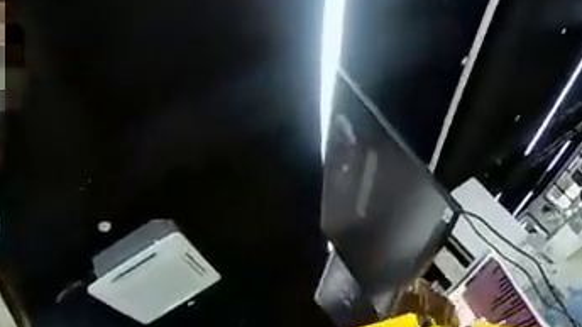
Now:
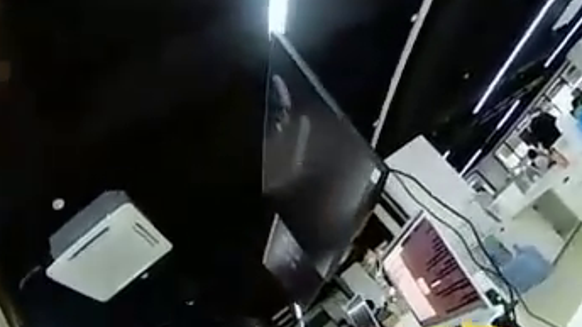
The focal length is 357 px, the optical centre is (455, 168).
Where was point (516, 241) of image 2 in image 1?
[570, 283]
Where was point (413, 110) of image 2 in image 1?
[466, 153]
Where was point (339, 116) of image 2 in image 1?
[408, 153]
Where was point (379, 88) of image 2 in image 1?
[432, 132]
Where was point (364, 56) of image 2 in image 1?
[416, 99]
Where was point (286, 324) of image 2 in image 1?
out of view
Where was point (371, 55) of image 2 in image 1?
[423, 97]
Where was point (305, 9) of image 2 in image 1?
[357, 51]
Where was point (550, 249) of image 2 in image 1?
out of view
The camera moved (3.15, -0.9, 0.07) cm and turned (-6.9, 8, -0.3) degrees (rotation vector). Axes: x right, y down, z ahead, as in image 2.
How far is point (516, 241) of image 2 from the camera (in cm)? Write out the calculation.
Match in image 1: (570, 283)
Lens distortion: too large to triangulate
Estimated depth ≈ 368.8 cm
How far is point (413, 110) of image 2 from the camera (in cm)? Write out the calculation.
Match in image 1: (466, 153)
Lens distortion: small
With the camera's turn undone = (466, 153) rotated by (6.9, -8, 0.3) degrees = (416, 109)
Disparity in x = 416 − 413 = 3 px, too small to triangulate
Estimated depth ≈ 448.8 cm
